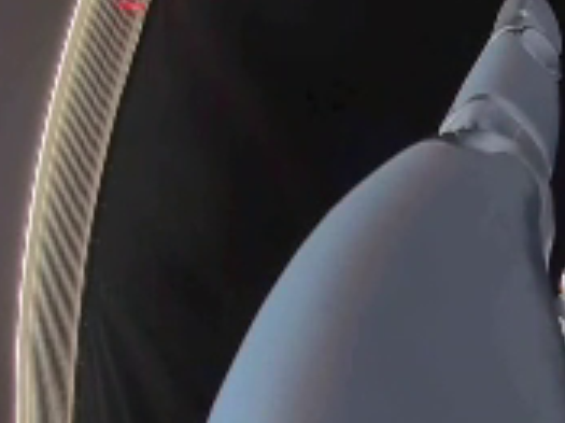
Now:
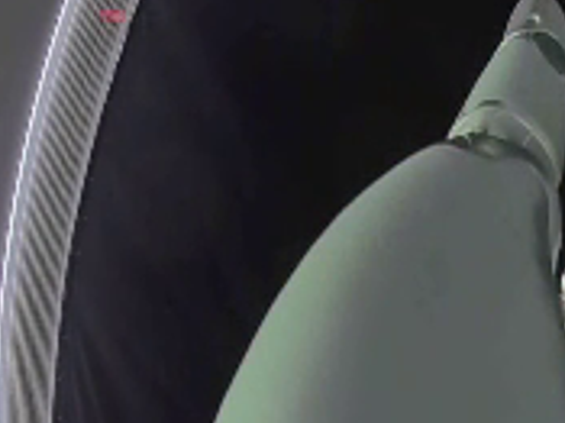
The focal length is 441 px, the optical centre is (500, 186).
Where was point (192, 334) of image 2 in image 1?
[213, 317]
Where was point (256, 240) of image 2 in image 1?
[277, 223]
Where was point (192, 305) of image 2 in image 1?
[213, 288]
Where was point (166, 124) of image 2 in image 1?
[183, 111]
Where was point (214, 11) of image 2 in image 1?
out of view
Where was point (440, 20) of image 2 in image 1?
[458, 3]
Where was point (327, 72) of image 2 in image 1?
[346, 56]
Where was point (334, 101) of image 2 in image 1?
[353, 84]
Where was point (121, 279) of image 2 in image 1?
[140, 266]
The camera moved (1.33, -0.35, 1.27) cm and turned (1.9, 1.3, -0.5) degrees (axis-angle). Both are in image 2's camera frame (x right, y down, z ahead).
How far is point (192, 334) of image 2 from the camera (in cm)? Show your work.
In image 1: (213, 317)
Lens distortion: too large to triangulate
Depth ≈ 71.5 cm
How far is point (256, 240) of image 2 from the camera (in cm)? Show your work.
In image 1: (277, 223)
Lens distortion: too large to triangulate
Depth ≈ 70.2 cm
